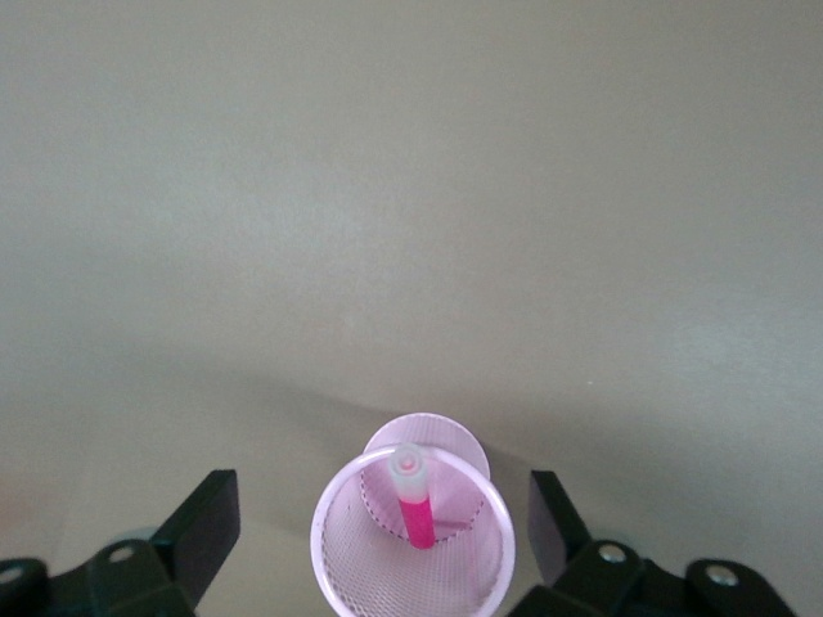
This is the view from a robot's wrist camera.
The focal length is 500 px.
Current distance from fingertips to the pink marker at (414, 507), in centimetres?
=> 6.1 centimetres.
